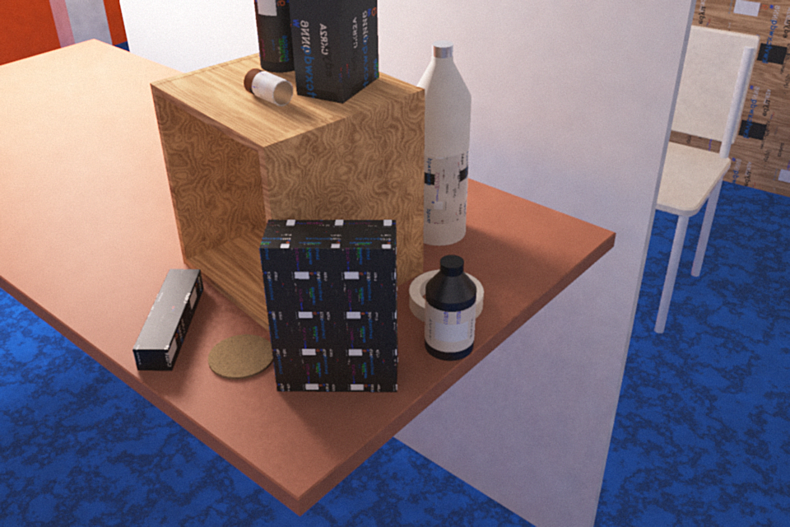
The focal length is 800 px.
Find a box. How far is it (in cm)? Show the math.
Location: (332, 304)
Edge pixels: (266, 307), (396, 305)
Apparent span = √((396 - 266)² + (307 - 305)²) = 130 px
True span ≈ 15.0 cm
Depth = focal length · true span / apparent span = 800 · 15.0 / 130 = 92.3 cm
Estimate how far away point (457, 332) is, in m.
1.019
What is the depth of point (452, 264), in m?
0.991
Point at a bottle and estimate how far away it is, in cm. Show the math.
Location: (450, 311)
Edge pixels: (448, 360), (452, 255)
Apparent span = √((452 - 448)² + (360 - 255)²) = 105 px
True span ≈ 14.1 cm
Depth = focal length · true span / apparent span = 800 · 14.1 / 105 = 107.4 cm
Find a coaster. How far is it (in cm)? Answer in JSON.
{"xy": [240, 356], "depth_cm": 105.0}
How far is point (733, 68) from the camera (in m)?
2.439
